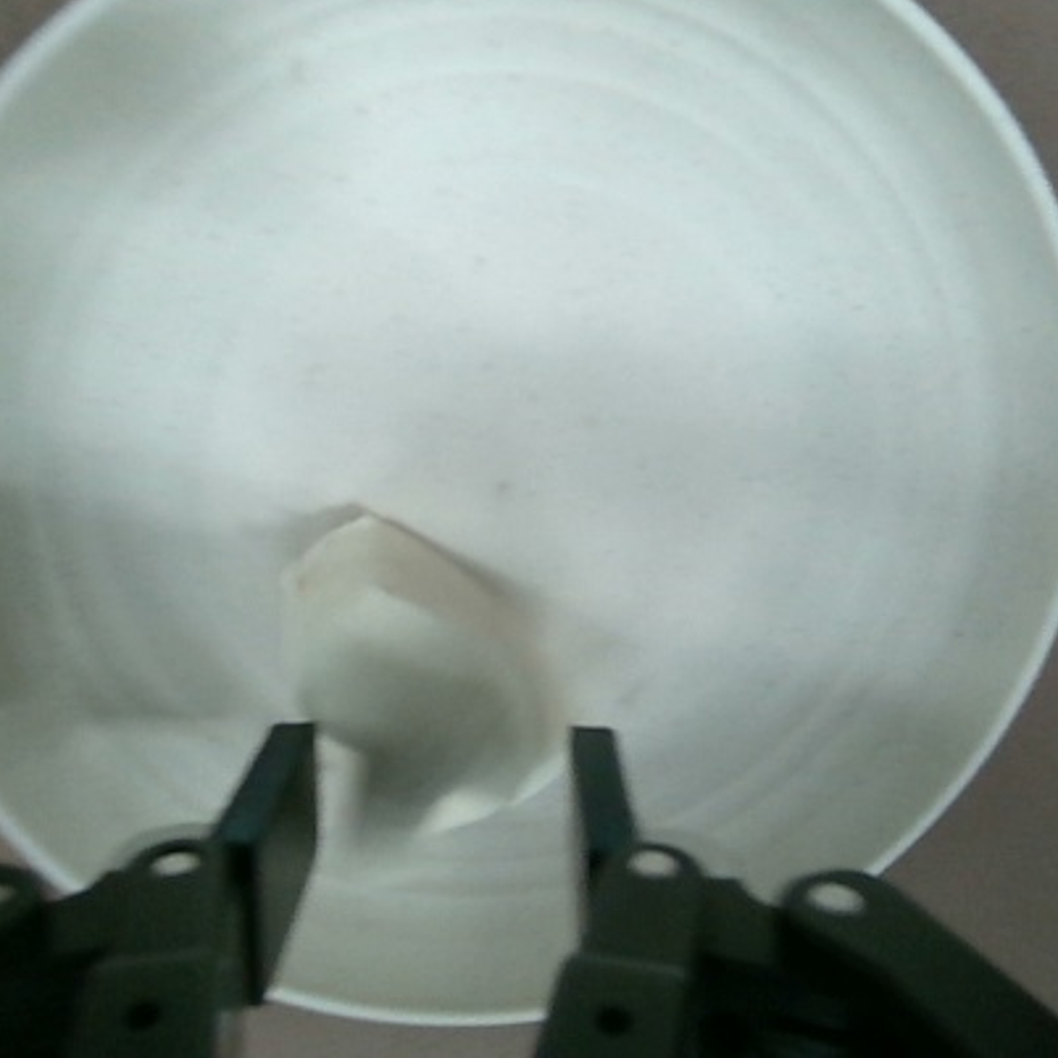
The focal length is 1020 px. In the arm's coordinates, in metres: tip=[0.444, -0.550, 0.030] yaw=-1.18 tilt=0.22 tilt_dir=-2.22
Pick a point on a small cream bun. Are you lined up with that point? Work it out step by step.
Small cream bun: pixel (403, 677)
Spot straight below the gripper: (434, 776)
Offset right in the picture: about -0.004 m
Offset up in the picture: about 0.020 m
Picture right, in the arm's axes = (cos(yaw), sin(yaw)) = (cos(-1.18), sin(-1.18)) = (0.381, -0.925)
Picture up, in the arm's axes = (-sin(yaw), cos(yaw)) = (0.925, 0.381)
Move = offset right * picture right + offset up * picture up = -0.004 * (0.381, -0.925) + 0.020 * (0.925, 0.381) = (0.017, 0.011) m
Goal = tip + move = (0.444, -0.550) + (0.017, 0.011) = (0.461, -0.539) m
Length of the move = sqrt(0.017^2 + 0.011^2) = 0.02025 m
Lined up (within 0.02 m)? 0.02025 >= 0.02, so no
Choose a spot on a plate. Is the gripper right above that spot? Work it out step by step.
Plate: pixel (706, 190)
Spot straight below the gripper: (434, 776)
Offset right in the picture: about 0.050 m
Offset up in the picture: about 0.097 m
Picture right, in the arm's axes = (cos(yaw), sin(yaw)) = (cos(-1.18), sin(-1.18)) = (0.381, -0.925)
Picture up, in the arm's axes = (-sin(yaw), cos(yaw)) = (0.925, 0.381)
Move = offset right * picture right + offset up * picture up = 0.050 * (0.381, -0.925) + 0.097 * (0.925, 0.381) = (0.109, -0.009) m
Goal = tip + move = (0.444, -0.550) + (0.109, -0.009) = (0.553, -0.559) m
Length of the move = sqrt(0.109^2 + (-0.009)^2) = 0.109 m
Lined up (within 0.02 m)? 0.109 >= 0.02, so no
